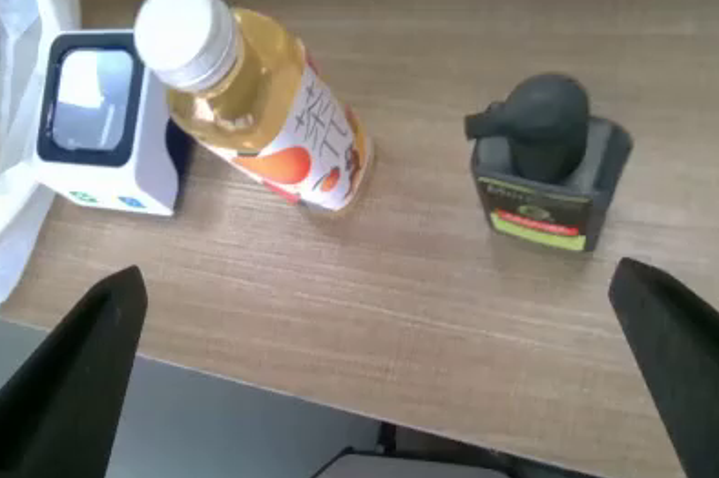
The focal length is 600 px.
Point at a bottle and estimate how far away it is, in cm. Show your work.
Pixel: (254, 104)
Opposite edges: (215, 153), (293, 36)
Span in pixels = √((293 - 215)² + (153 - 36)²) = 141 px
Physical span ≈ 6.5 cm
Distance = focal length · physical span / span in pixels = 600 · 6.5 / 141 = 27.7 cm
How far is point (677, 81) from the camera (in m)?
0.34
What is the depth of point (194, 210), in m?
0.44
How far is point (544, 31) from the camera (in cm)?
37.4
